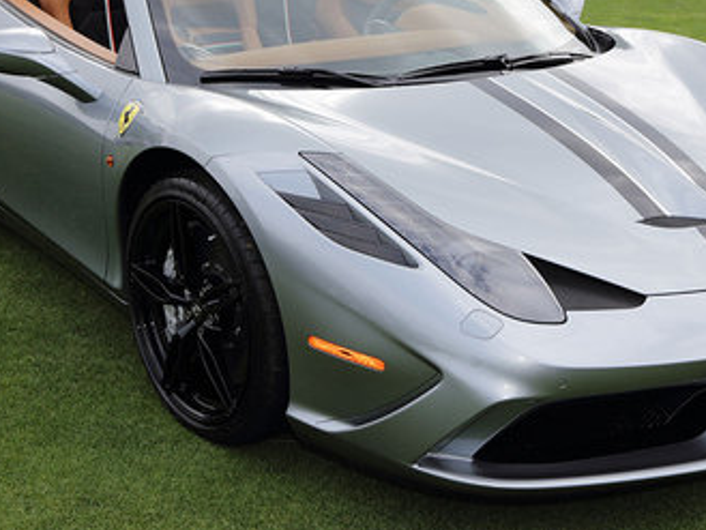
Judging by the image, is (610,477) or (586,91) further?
(586,91)

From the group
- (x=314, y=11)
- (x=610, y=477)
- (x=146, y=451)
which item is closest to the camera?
(x=610, y=477)

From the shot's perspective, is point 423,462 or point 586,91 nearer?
point 423,462

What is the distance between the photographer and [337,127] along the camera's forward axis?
104 inches

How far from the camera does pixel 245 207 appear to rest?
2473mm

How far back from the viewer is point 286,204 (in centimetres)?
242

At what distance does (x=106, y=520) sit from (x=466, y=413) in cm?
87

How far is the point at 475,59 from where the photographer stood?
10.2ft

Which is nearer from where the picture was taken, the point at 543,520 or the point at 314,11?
the point at 543,520

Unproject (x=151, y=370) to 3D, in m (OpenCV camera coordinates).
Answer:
(-0.53, 0.28, 2.96)

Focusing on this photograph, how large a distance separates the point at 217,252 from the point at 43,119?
906mm

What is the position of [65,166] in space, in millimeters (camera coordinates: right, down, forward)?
(-817, -281, 3174)

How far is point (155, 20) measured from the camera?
10.1ft

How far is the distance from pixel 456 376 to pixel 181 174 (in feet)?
3.20

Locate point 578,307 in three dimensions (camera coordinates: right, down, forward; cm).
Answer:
(45, 8, 220)

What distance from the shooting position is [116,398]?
3.00m

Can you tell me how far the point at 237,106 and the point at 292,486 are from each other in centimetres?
92

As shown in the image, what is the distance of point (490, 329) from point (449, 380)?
0.13 metres

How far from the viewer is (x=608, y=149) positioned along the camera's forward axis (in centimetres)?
268

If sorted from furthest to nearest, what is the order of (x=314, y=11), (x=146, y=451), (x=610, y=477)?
(x=314, y=11)
(x=146, y=451)
(x=610, y=477)

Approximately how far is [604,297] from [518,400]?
0.30 meters

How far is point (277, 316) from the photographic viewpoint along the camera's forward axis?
2428 millimetres

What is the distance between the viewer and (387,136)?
8.56ft
